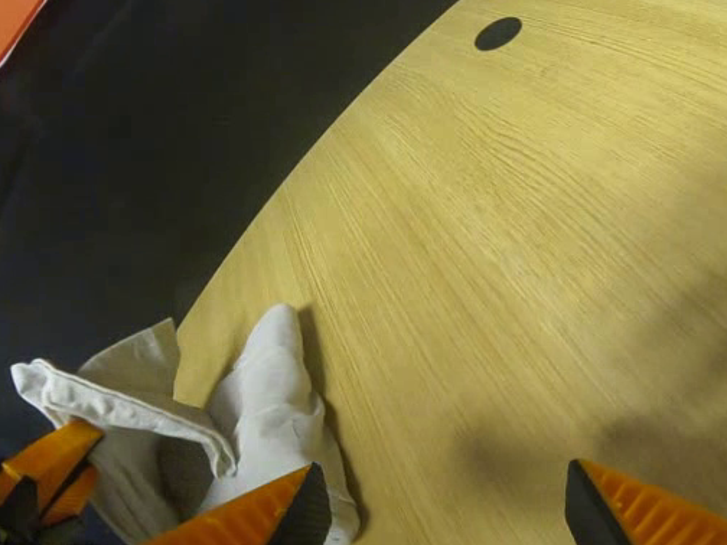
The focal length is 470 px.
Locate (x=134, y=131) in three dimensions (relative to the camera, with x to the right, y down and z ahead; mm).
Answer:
(-273, -183, 472)

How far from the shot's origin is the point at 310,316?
427 millimetres

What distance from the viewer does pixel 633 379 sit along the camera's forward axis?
190 mm

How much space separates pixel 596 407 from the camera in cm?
19.9

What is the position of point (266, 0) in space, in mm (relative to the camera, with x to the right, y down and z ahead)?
(-120, -334, 418)

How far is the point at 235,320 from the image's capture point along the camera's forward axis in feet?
1.818

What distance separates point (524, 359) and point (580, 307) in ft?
0.151

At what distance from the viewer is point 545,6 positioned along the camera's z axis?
35.9 cm

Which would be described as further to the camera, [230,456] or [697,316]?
[230,456]

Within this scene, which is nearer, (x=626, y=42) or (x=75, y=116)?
(x=626, y=42)

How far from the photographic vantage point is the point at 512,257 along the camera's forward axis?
278mm

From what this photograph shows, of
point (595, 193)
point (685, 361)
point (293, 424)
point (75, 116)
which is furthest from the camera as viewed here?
point (75, 116)

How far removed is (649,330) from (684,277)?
0.117ft

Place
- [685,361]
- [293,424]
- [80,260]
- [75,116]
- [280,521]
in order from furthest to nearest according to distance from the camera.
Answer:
[80,260]
[75,116]
[293,424]
[685,361]
[280,521]

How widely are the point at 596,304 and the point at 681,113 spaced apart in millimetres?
149

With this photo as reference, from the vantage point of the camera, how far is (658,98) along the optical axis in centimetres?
23.4

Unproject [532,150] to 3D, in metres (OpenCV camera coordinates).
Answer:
(0.118, -0.099, 0.301)

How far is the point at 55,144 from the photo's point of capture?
438 millimetres

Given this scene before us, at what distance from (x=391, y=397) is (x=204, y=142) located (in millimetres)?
411

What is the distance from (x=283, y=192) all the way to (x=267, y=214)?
4.0 centimetres

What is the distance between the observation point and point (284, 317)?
0.393m

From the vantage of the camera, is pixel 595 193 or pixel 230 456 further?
pixel 230 456

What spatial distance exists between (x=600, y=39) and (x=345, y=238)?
0.304 meters
